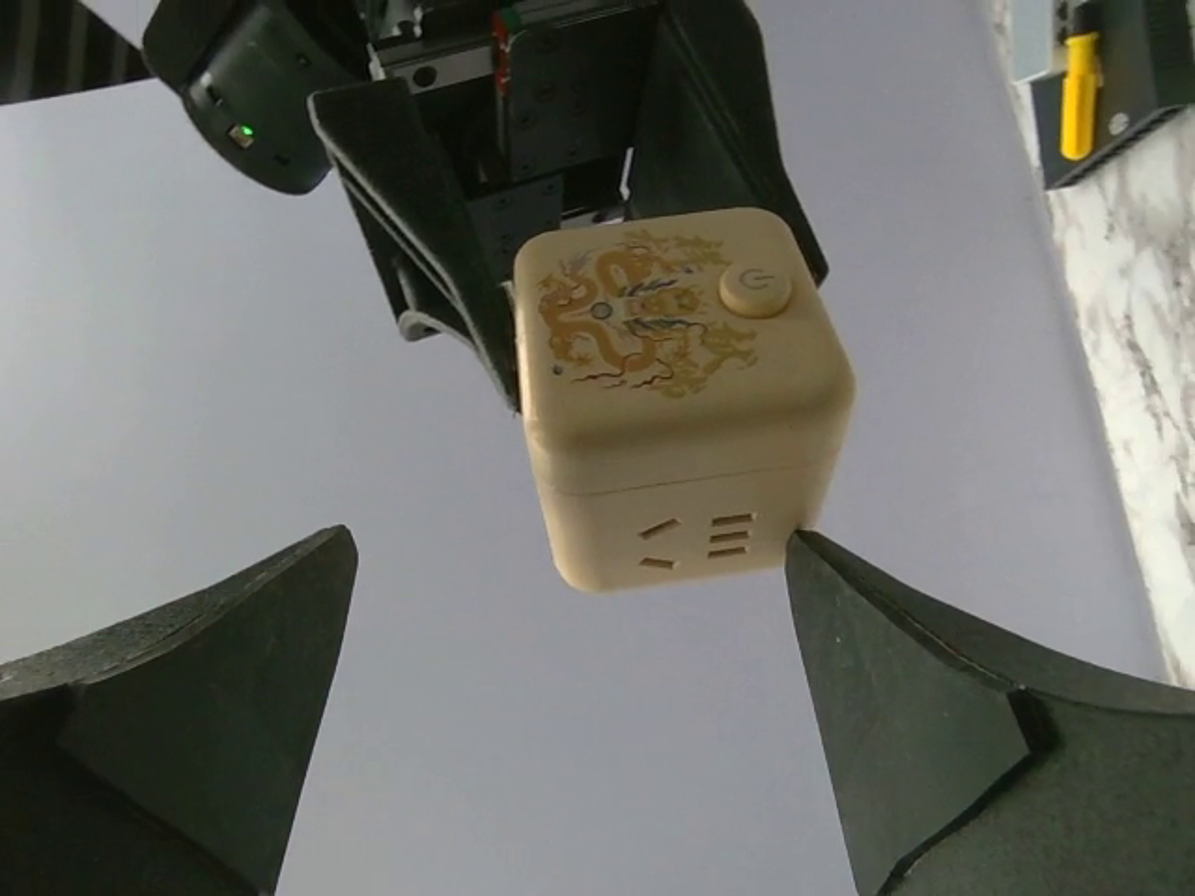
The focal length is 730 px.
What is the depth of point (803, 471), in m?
0.130
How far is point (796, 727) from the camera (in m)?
0.624
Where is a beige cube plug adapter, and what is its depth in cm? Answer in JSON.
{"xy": [686, 378], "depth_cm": 11.9}
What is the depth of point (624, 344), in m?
0.123
